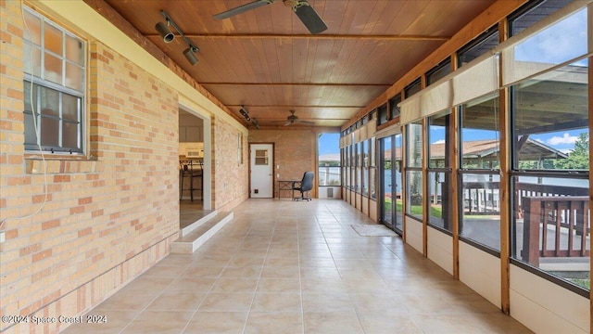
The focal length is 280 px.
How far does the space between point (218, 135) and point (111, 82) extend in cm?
370

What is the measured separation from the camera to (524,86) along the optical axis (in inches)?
84.4

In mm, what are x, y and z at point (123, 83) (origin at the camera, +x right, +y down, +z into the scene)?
(-1694, -822, 2758)

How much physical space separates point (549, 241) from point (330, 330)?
5.56 feet

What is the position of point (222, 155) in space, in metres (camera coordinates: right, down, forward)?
(-1.75, -0.28, 6.70)

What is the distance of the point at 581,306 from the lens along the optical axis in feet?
5.55

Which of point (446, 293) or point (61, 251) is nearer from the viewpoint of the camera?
point (61, 251)

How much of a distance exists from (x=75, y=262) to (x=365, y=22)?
3.24 metres

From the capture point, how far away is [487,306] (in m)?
2.42

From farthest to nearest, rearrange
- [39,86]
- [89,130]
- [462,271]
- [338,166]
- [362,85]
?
[338,166]
[362,85]
[462,271]
[89,130]
[39,86]

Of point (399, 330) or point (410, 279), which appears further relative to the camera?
point (410, 279)

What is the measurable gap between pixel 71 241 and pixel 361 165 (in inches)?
247

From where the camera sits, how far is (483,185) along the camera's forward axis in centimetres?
269

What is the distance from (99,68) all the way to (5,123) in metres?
1.02

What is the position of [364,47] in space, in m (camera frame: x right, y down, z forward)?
(0.81, -1.42, 3.35)

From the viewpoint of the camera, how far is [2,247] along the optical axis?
158cm

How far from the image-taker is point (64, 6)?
6.69 feet

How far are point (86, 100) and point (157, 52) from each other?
1.30 meters

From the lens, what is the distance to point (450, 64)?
10.3 ft

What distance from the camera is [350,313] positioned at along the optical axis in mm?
2316

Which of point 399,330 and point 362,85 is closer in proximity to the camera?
point 399,330

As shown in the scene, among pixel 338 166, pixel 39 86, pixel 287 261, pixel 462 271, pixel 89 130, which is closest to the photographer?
pixel 39 86

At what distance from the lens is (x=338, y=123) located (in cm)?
944
